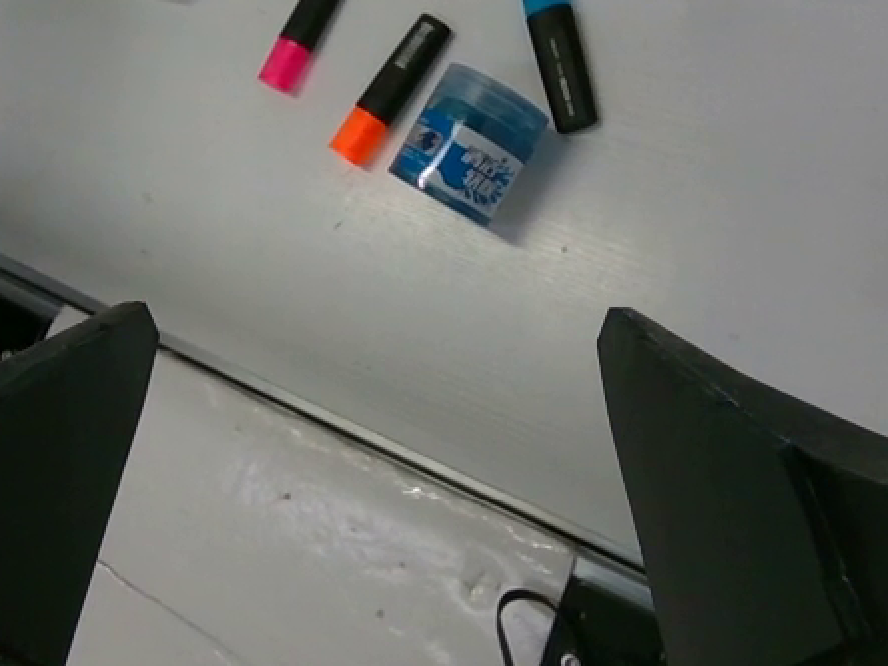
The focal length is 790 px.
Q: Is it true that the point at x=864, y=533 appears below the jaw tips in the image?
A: Yes.
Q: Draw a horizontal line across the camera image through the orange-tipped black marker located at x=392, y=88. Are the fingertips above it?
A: No.
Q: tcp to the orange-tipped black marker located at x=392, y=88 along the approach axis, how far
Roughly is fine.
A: 30cm.
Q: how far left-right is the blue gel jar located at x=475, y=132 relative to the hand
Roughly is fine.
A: 4cm right.
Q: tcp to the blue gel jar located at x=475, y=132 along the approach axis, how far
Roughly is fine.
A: 22cm.
